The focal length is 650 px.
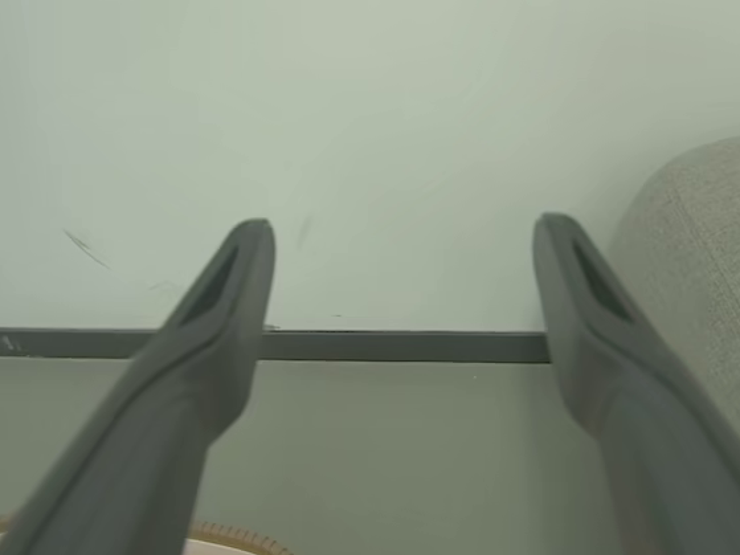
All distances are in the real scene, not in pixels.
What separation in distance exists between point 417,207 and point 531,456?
0.268 metres

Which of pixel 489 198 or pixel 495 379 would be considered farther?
pixel 495 379

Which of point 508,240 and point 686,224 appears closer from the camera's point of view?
point 686,224

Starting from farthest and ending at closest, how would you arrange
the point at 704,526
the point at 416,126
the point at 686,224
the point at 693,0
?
1. the point at 416,126
2. the point at 693,0
3. the point at 686,224
4. the point at 704,526

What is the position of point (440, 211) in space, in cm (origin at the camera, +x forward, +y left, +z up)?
(62.9, -7.1, 6.5)

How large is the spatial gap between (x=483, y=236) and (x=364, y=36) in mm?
228

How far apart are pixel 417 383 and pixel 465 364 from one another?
2.35 inches

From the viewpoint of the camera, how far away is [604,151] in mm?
562

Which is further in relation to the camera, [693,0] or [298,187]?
[298,187]

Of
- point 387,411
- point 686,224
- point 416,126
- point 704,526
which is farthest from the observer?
point 387,411

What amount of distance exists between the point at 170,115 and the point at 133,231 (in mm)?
156

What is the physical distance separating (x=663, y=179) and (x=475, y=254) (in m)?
0.239

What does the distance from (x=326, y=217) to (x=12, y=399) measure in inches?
17.99

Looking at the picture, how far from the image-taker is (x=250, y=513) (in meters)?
0.643

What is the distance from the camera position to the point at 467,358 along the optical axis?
75.0cm

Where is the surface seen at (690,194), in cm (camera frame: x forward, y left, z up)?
(40.5, -20.3, 5.3)

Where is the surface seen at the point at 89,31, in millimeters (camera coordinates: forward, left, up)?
(555, 245, 217)

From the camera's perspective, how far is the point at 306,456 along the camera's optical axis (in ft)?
2.253

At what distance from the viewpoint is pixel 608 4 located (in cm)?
48.0

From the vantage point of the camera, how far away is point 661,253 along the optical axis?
406 mm

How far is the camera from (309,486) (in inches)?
25.97

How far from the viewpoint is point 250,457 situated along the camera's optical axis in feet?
2.268

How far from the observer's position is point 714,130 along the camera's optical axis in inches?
21.02
